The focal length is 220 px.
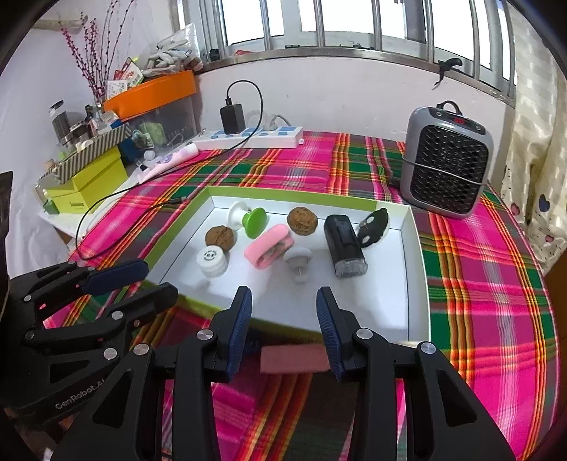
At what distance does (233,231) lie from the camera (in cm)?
24.2

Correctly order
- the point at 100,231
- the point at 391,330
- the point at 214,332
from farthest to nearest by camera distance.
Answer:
the point at 100,231 > the point at 391,330 > the point at 214,332

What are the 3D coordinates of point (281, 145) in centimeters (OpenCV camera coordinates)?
(-0.1, -18.2, 40.4)

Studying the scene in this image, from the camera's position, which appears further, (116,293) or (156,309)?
(116,293)

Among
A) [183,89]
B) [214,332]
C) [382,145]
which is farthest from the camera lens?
[183,89]

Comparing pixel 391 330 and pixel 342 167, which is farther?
pixel 342 167

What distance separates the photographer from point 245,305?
0.103 m

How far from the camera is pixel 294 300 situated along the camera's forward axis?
6.92 inches

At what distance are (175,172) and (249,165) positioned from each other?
0.162 metres

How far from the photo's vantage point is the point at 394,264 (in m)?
0.189

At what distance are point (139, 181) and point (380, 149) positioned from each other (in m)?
0.502

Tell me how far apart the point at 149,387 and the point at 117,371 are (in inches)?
0.53

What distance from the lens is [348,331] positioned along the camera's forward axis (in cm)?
7.9

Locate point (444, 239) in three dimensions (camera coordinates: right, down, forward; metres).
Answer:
(0.188, 0.002, 0.202)

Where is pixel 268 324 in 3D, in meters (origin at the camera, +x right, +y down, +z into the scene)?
(-0.009, 0.054, 0.130)

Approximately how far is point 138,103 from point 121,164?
158 mm

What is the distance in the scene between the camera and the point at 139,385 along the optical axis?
0.151 ft

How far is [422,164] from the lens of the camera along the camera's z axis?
203mm

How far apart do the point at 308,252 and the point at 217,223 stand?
127mm

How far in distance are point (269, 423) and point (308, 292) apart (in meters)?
0.112

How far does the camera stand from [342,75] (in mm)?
403

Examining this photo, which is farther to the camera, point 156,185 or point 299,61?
point 299,61

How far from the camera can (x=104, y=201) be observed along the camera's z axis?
14.27 inches
